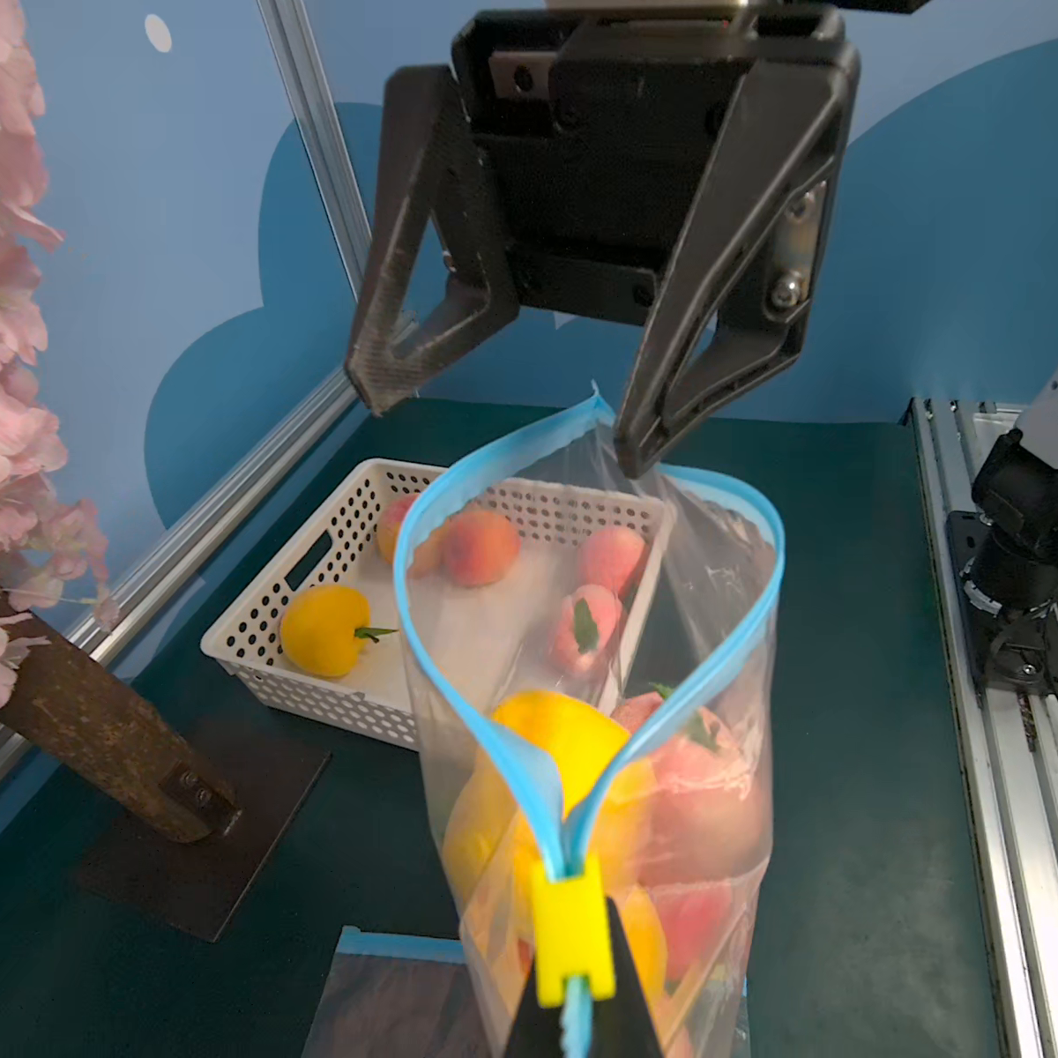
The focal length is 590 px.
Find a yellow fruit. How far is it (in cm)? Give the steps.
Location: (326, 631)
Edge pixels: (297, 597), (358, 660)
Size in pixels = sqrt((358 - 297)**2 + (660 - 597)**2) = 88 px
True size ~ 7.1 cm
Distance from the camera = focal length * true size / size in pixels = 590 * 7.1 / 88 = 47.6 cm
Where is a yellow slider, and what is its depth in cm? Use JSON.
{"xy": [569, 936], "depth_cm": 8.0}
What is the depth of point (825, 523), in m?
0.60
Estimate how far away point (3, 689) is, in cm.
24.4
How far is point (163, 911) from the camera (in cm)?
40.4
